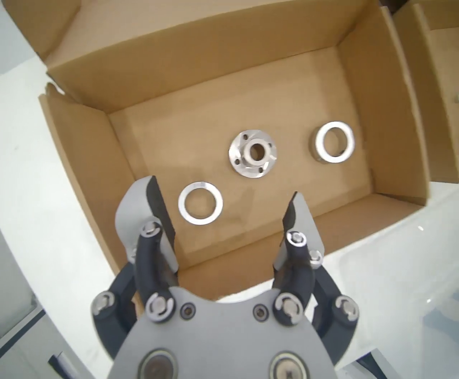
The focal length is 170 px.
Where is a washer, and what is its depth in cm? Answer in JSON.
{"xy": [198, 185], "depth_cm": 19.4}
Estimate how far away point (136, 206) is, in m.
0.096
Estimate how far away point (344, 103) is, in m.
0.212
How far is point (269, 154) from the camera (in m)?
0.186
